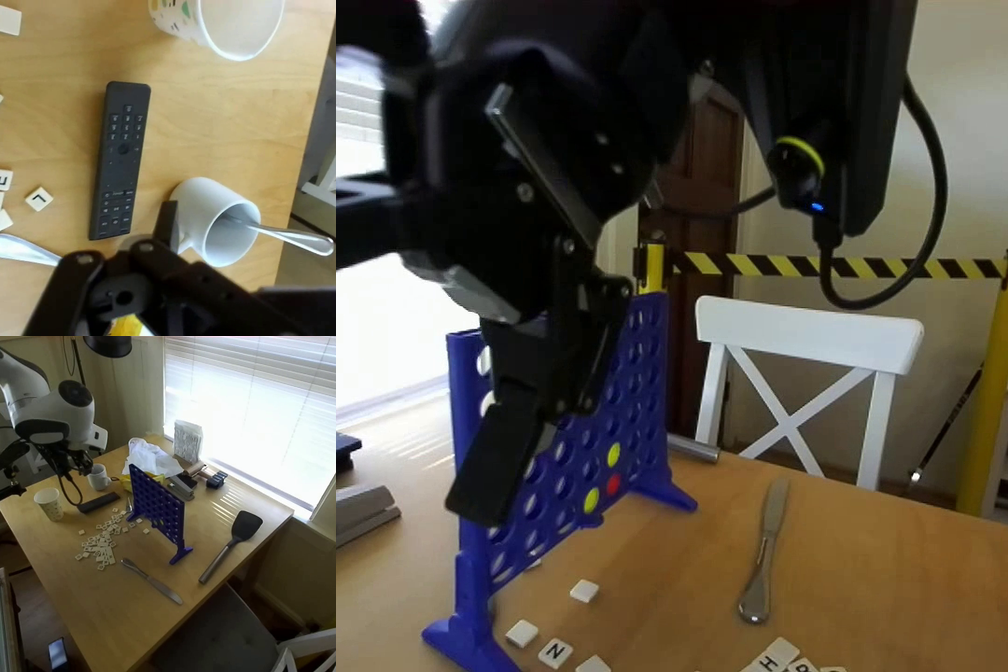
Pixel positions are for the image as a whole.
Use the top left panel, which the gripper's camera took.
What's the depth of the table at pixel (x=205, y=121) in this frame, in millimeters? Depth: 428 mm.
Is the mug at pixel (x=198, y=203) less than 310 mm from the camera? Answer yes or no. no
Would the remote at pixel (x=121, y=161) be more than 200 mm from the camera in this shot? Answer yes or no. yes
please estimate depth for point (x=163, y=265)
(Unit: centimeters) 10.6 cm.
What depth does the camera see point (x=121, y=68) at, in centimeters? Maybe 35.4 cm.
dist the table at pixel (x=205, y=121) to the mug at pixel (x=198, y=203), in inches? Estimated: 4.2 in.
